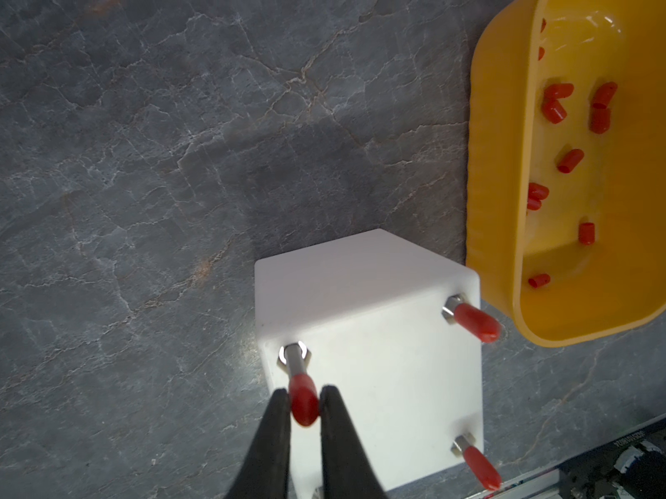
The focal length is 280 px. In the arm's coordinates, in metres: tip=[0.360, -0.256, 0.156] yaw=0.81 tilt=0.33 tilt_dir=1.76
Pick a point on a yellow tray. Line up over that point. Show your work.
Yellow tray: at (628, 42)
Spot straight below the gripper: (300, 404)
Offset right in the picture ≈ 0.290 m
Offset up in the picture ≈ 0.171 m
Picture right, in the arm's axes = (cos(yaw), sin(yaw)) = (cos(0.81), sin(0.81)) = (0.689, 0.724)
Picture up, in the arm's axes = (-sin(yaw), cos(yaw)) = (-0.724, 0.689)
Move = offset right * picture right + offset up * picture up = 0.290 * (0.689, 0.724) + 0.171 * (-0.724, 0.689) = (0.076, 0.328) m
New position = tip + move = (0.360, -0.256) + (0.076, 0.328) = (0.436, 0.072) m
Distance to move = sqrt(0.076^2 + 0.328^2) = 0.337 m
Lined up to begin with (within 0.02 m)? 0.337 >= 0.02, so no
